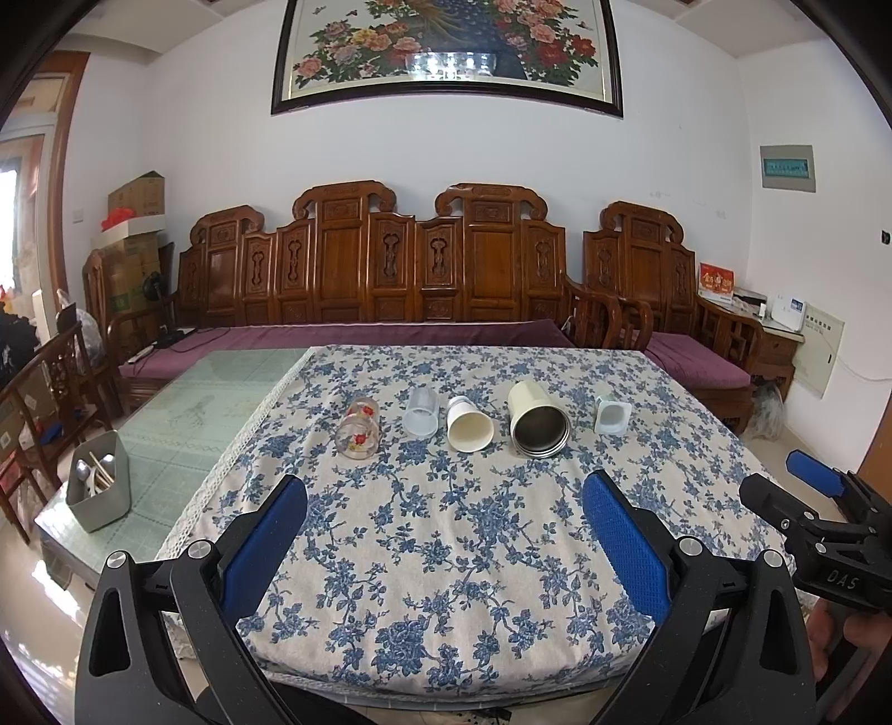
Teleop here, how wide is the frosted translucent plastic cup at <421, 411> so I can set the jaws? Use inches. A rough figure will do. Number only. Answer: 2
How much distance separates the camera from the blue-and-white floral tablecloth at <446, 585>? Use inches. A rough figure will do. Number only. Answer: 13
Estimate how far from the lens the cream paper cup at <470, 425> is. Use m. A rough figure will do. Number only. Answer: 0.52
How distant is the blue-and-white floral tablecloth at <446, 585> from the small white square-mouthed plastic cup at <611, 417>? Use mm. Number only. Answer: 413
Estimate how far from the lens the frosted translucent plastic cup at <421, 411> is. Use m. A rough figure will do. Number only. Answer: 0.55
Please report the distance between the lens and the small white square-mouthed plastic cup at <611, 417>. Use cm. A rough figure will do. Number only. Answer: 56
